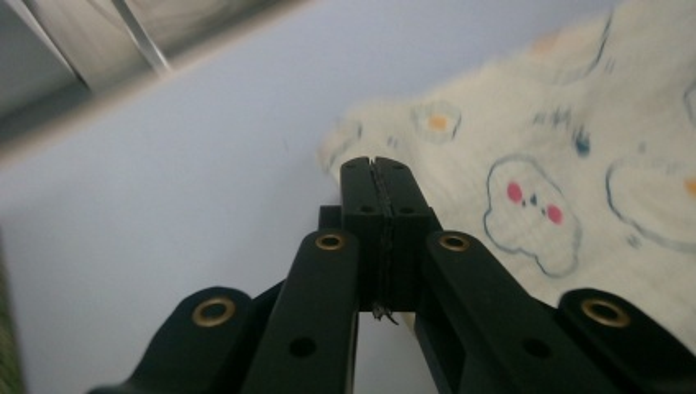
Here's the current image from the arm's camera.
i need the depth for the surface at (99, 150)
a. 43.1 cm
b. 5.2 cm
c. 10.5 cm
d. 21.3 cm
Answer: d
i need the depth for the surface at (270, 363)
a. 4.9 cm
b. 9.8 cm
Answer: a
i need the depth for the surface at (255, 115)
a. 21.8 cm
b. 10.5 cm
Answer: a
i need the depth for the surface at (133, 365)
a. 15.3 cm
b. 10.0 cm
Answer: a
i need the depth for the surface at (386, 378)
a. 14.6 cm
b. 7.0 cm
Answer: a
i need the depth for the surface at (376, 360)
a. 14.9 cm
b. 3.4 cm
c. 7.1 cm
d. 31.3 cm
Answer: a
